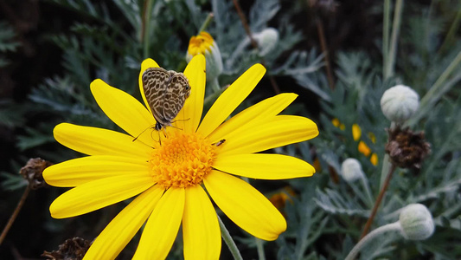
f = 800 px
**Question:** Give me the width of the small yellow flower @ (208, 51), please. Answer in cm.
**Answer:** Width-wise, the small yellow flower @ (208, 51) comes in at 0.8 centimetres.

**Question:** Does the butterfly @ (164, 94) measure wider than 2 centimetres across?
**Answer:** No

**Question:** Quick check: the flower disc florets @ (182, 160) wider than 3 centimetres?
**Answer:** No

